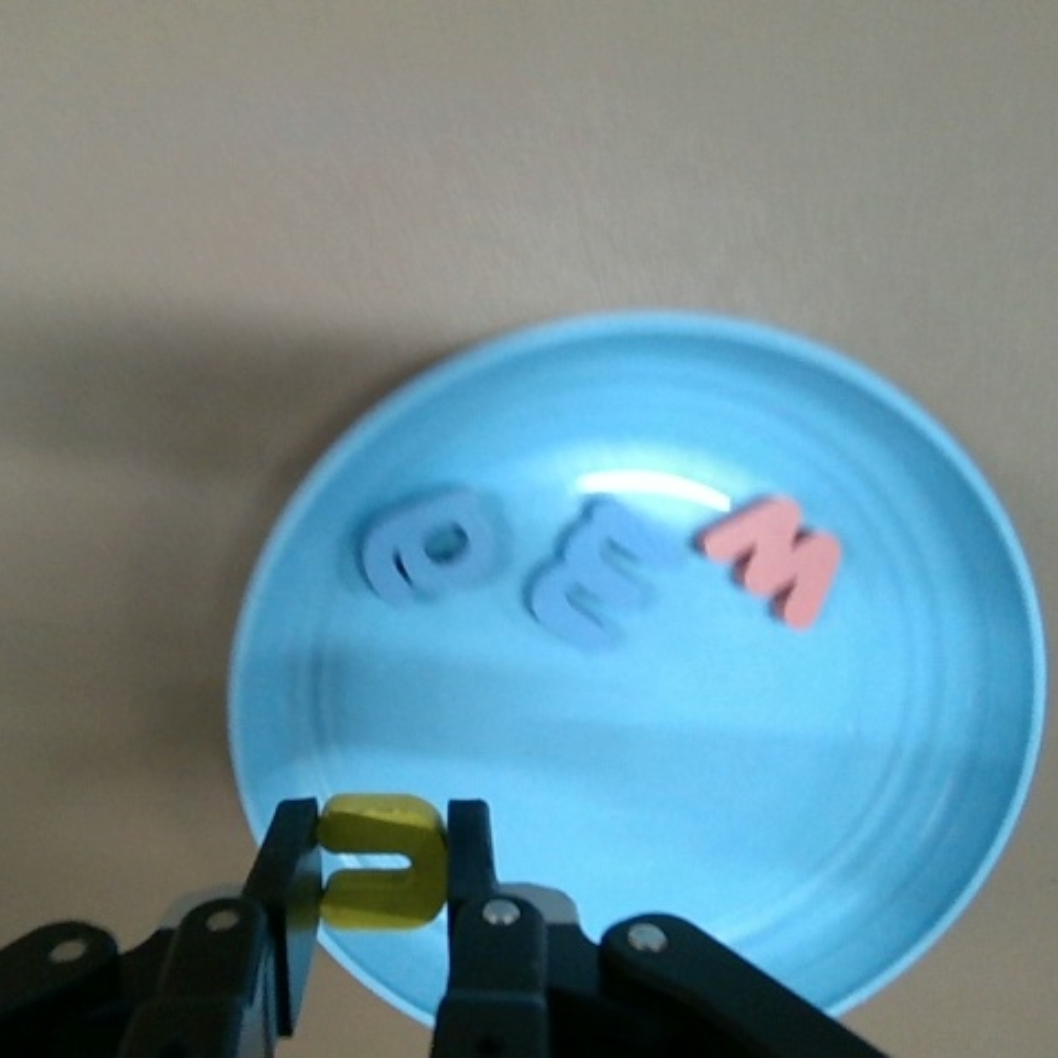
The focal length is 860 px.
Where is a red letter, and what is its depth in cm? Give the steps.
Location: (776, 558)
Edges: (730, 512), (826, 593)
Apparent size = √((826 − 730)² + (593 − 512)²) = 126 px
Actual size ≈ 3.2 cm
Distance from the camera = focal length × actual size / apparent size = 860 × 3.2 / 126 = 21.8 cm
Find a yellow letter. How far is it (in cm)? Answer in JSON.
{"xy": [424, 860], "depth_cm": 14.7}
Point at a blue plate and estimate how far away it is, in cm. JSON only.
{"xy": [876, 838], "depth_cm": 22.6}
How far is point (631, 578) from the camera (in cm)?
21.7
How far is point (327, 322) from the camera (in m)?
0.211
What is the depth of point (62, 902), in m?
0.247
